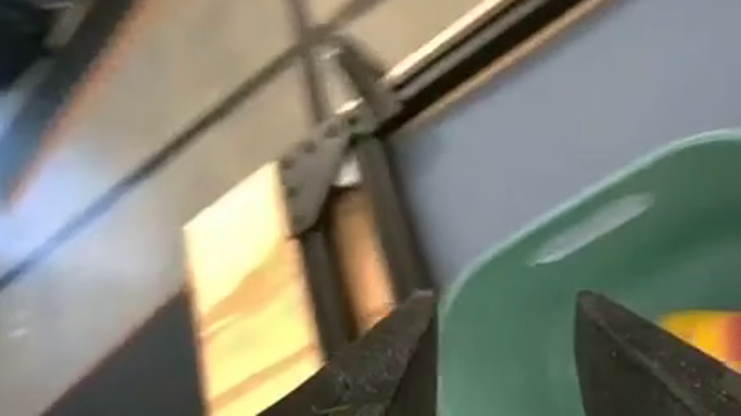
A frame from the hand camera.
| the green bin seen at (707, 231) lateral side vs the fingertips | right |
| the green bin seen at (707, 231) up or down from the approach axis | down |
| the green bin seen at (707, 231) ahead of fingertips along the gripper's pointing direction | 0.120 m |
